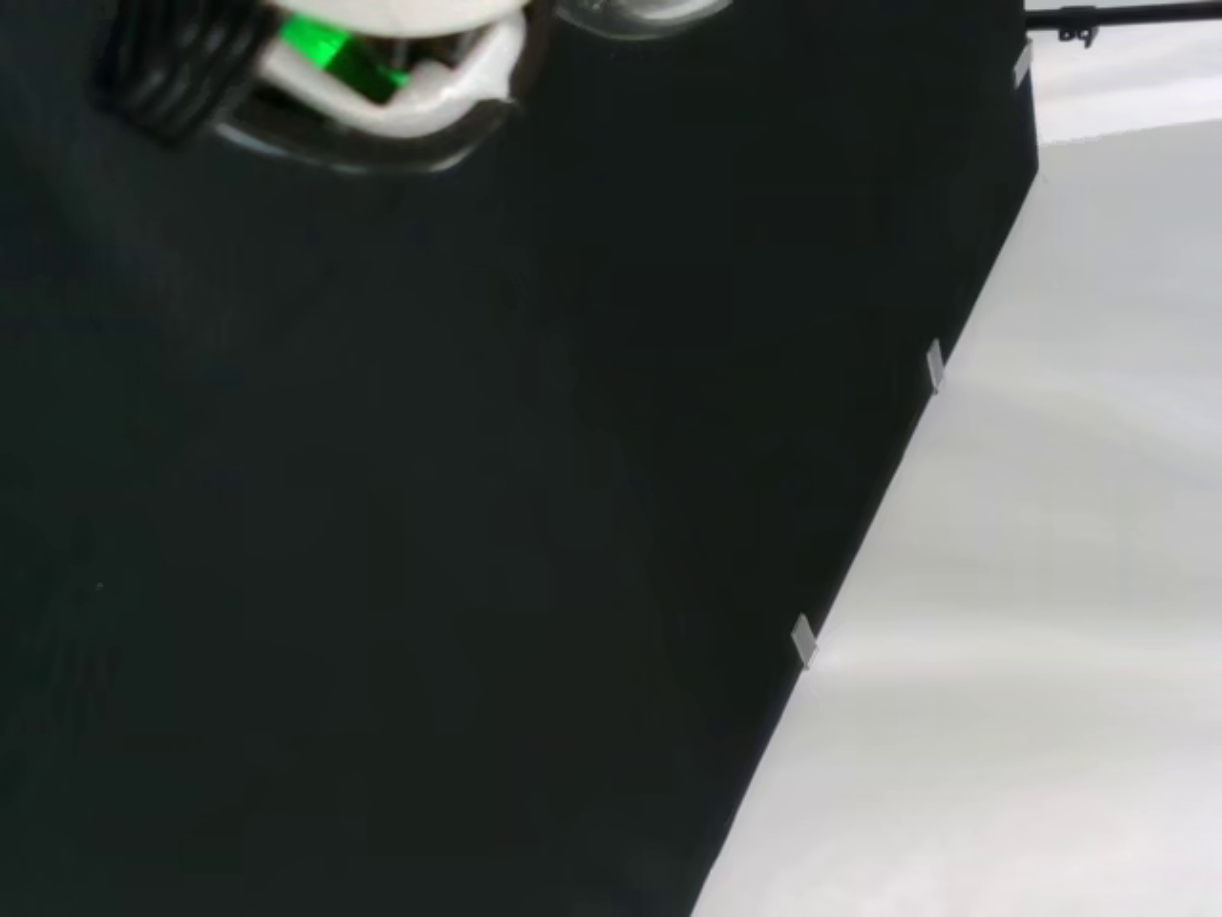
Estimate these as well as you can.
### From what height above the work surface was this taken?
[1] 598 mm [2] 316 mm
2

